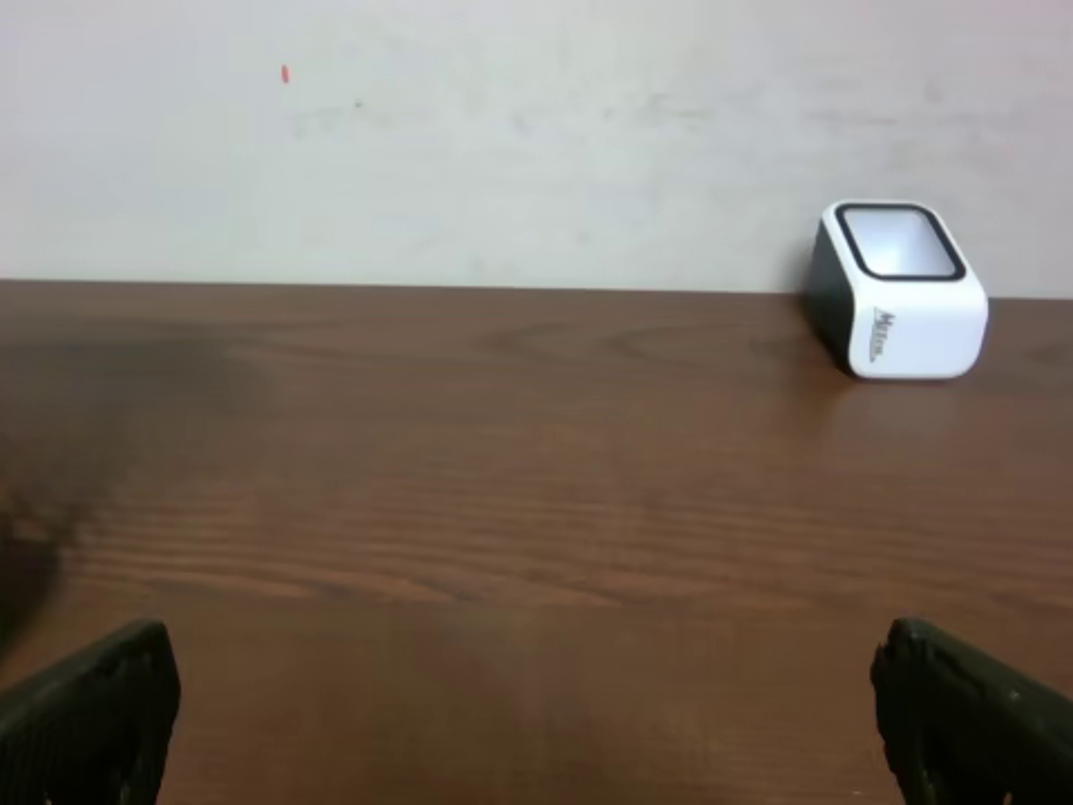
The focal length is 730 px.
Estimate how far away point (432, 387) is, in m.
0.481
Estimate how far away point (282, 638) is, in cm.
30.5
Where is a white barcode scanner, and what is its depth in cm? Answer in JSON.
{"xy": [895, 287], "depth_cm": 46.1}
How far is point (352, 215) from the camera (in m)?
0.591
